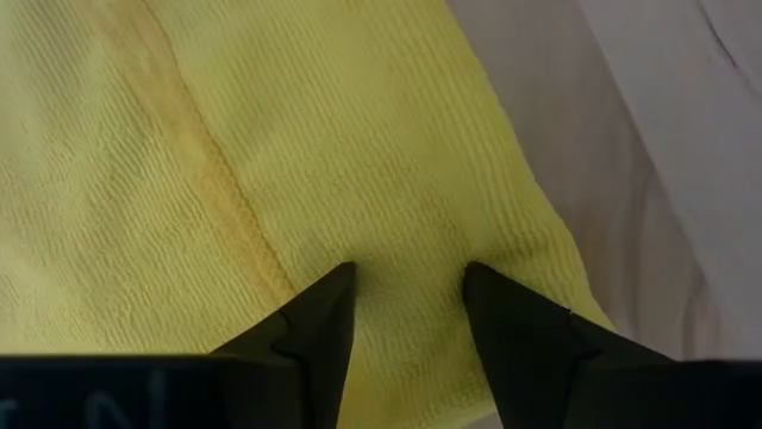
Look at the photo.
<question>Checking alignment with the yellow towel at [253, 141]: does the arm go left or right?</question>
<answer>Left.</answer>
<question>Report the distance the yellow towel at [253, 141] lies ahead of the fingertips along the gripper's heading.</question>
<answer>Approximately 1.9 cm.</answer>
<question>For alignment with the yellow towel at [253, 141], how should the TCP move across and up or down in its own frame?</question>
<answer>4.9 cm to the left and 3.8 cm up.</answer>
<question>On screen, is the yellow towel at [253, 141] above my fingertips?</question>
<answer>Yes.</answer>
